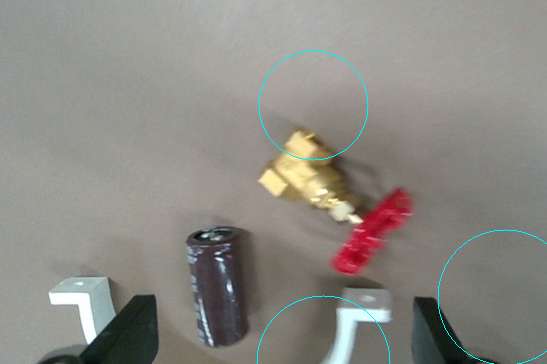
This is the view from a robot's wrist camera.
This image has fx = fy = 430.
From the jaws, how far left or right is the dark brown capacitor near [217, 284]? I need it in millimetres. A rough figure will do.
41 to the left
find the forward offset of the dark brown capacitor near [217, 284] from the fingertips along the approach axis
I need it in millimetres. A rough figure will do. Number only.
69
